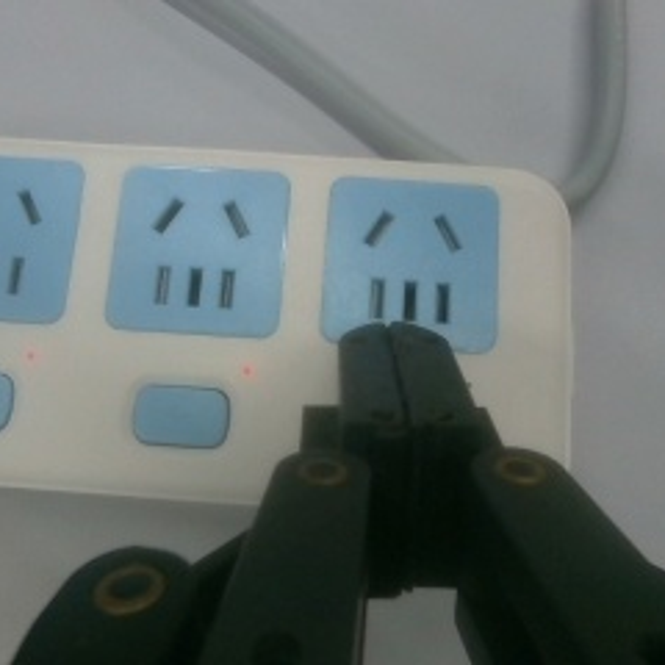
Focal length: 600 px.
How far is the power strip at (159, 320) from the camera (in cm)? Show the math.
True size ≈ 6.9 cm
Opposite edges: (149, 495), (169, 152)
Size in the image = √((169 - 149)² + (495 - 152)²) = 344 px
Distance = focal length × true size / size in the image = 600 × 6.9 / 344 = 12.0 cm
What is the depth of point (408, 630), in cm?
13.5
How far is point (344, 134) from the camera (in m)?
0.16
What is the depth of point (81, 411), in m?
0.12
